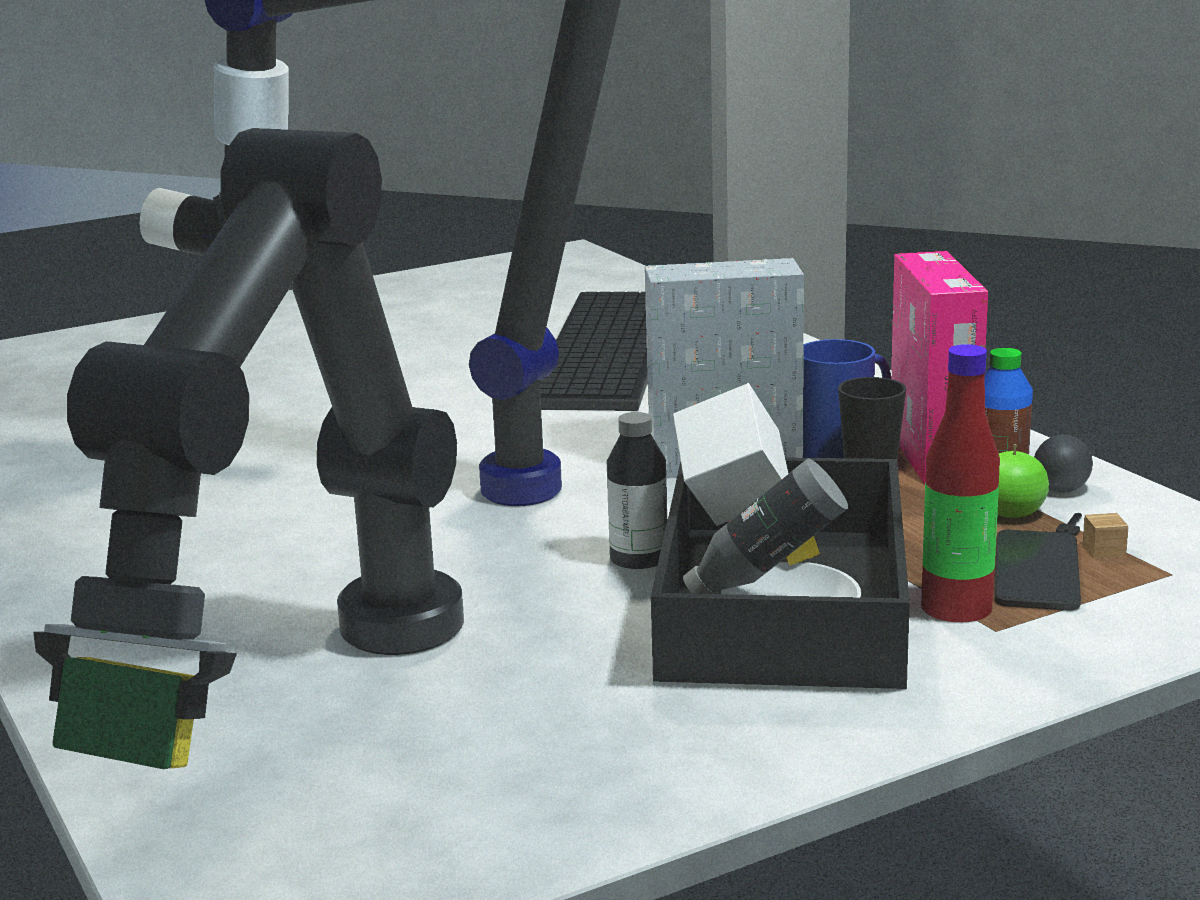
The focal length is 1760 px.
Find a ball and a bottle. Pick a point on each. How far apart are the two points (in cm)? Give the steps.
Ball: pixel (1065, 462), depth ≈ 170.5 cm
Bottle: pixel (768, 530), depth ≈ 144.1 cm
Offset in the image plane ≈ 31.7 cm
Depth offset = 170.5 − 144.1 = 26.4 cm
Total distance = √(offset in the image plane² + depth offset²) = √(31.7² + 26.4²) = 41.3 cm
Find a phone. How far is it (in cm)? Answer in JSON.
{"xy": [1037, 570], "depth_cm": 155.4}
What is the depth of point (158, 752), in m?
1.13
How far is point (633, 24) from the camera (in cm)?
539.5
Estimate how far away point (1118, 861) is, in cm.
223.8
